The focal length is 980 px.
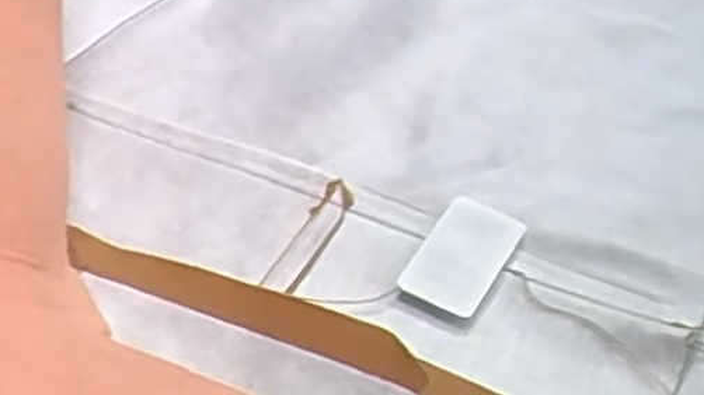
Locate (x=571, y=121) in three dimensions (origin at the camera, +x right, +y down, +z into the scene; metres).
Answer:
(0.062, -0.022, 0.274)

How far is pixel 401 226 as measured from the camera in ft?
0.78

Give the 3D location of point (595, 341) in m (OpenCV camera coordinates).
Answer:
(0.054, 0.032, 0.215)

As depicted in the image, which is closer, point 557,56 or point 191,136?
point 191,136

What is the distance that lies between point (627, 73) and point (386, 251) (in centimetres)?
11.4

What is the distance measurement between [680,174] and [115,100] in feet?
0.50

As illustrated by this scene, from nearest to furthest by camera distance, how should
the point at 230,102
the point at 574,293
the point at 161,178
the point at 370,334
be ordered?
the point at 370,334, the point at 574,293, the point at 161,178, the point at 230,102

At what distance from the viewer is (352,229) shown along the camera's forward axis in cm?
23.6

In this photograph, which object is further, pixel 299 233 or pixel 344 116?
pixel 344 116

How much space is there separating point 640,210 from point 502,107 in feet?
0.18

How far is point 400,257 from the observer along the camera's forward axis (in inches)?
9.08

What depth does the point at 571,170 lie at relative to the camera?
0.26 m

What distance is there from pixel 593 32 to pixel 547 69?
3.1cm

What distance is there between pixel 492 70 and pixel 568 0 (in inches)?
2.28

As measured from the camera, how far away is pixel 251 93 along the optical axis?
0.28 meters

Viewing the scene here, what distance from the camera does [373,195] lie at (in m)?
0.24

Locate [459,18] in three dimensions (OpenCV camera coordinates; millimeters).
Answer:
(34, -57, 316)

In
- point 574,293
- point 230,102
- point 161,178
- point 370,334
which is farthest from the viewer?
point 230,102

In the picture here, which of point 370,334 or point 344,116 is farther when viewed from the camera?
point 344,116

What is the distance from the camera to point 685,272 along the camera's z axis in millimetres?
230

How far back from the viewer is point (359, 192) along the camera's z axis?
24.3 centimetres

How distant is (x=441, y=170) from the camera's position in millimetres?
255

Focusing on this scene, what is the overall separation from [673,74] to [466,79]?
67 mm
